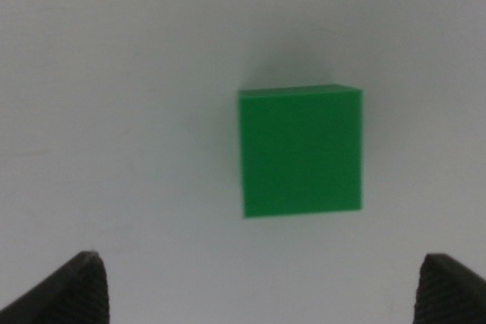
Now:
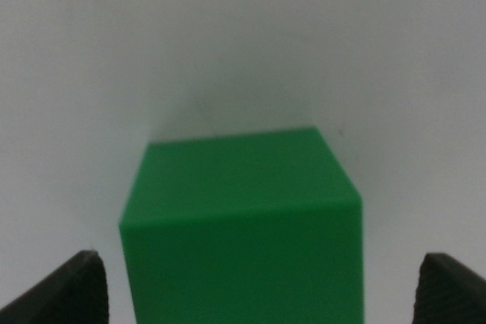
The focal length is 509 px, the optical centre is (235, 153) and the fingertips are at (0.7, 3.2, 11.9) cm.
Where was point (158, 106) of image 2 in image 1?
[245, 69]
